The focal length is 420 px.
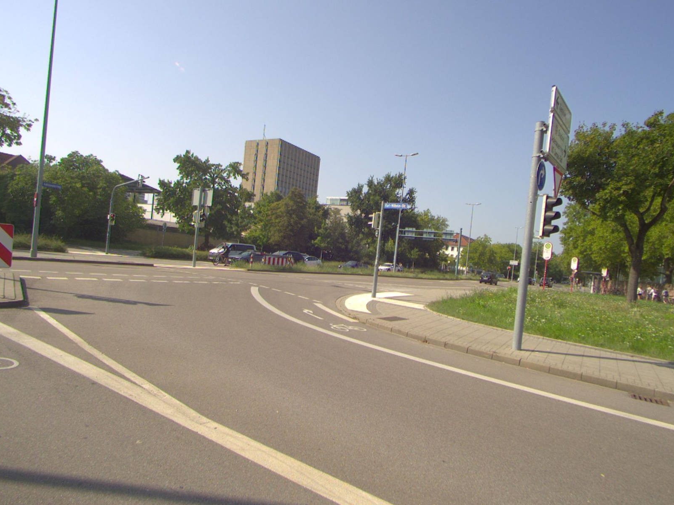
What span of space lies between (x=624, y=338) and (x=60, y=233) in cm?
4261

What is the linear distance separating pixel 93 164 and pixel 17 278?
3250cm

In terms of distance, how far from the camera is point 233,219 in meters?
42.9

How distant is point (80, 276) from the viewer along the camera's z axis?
494 inches

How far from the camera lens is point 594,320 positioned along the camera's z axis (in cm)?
1218

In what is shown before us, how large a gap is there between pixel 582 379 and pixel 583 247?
57.5 metres

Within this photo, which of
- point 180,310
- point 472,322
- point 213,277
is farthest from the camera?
point 213,277

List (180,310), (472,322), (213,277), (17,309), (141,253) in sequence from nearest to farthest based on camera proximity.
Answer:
(17,309)
(180,310)
(472,322)
(213,277)
(141,253)

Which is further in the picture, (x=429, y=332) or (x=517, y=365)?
(x=429, y=332)

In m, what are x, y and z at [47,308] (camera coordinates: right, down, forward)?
(-5.28, 0.98, 7.55)

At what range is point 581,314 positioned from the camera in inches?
546

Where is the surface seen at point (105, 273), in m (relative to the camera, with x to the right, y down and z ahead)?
(-8.14, 0.71, 14.56)

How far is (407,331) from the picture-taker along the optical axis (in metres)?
9.62

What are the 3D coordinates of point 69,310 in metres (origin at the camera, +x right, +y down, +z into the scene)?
(-4.90, 1.02, 7.55)

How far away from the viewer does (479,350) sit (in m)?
8.32

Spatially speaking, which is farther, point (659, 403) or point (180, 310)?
point (180, 310)

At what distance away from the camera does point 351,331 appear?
9301 mm

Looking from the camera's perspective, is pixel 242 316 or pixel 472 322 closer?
pixel 242 316

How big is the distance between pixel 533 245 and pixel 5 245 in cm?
1014

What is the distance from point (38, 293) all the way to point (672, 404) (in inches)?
472

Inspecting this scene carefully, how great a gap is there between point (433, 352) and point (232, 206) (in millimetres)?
44420

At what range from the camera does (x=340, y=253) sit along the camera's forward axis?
248 feet

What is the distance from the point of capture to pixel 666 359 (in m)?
8.96
